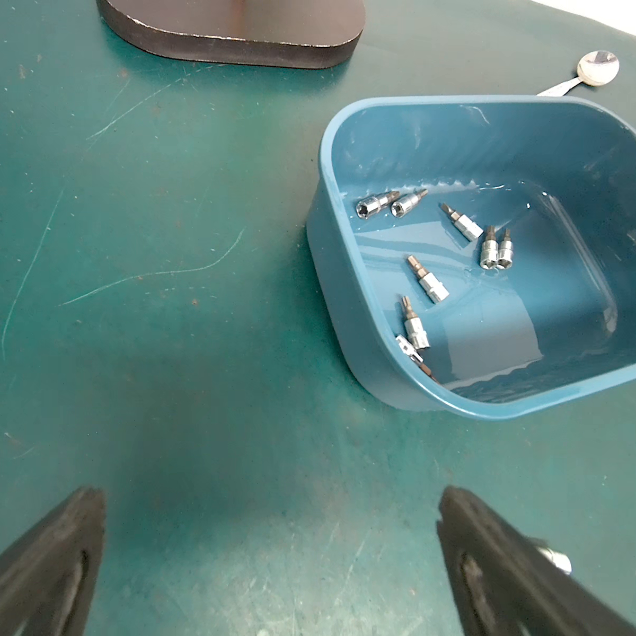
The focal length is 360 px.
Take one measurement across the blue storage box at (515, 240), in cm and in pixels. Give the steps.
Actual size ≈ 16.6 cm
Opposite edges: (470, 96), (566, 400)
Size in pixels = √((566 − 470)² + (400 − 96)²) = 319 px
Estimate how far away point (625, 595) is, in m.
0.189
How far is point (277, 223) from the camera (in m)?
0.229
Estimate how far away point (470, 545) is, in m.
0.081
